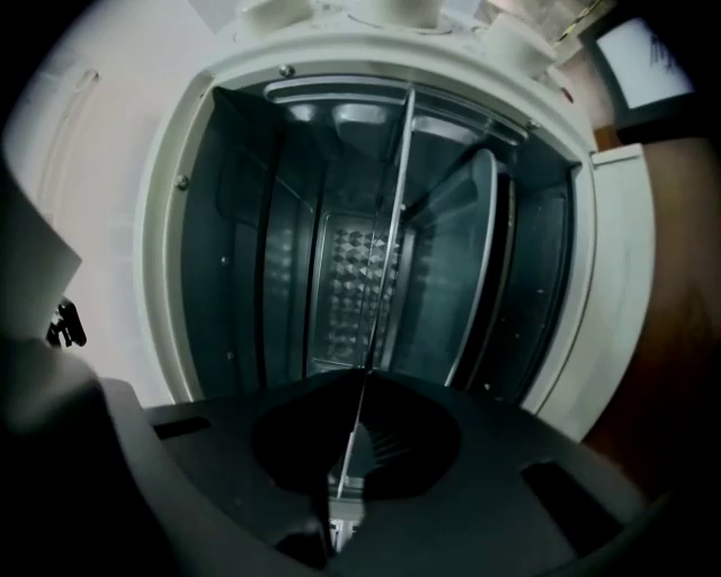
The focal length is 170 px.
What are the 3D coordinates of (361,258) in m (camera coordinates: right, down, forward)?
(0.002, -0.049, 0.303)

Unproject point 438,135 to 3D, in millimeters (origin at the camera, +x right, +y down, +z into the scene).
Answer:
(49, -92, 79)

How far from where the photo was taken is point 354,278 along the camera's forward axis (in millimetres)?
309

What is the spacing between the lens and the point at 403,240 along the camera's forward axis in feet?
0.916

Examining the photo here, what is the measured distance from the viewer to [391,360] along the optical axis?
0.983ft

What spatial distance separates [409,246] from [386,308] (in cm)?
11.7

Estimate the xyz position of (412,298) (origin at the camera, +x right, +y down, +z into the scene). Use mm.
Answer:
(84, 20, 262)

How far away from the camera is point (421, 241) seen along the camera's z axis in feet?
0.808

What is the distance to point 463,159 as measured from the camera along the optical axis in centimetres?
9.5

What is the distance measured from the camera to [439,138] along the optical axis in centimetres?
8.0

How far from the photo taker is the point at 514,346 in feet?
0.348

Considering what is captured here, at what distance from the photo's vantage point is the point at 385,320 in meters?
0.311

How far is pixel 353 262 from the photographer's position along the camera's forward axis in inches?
11.97
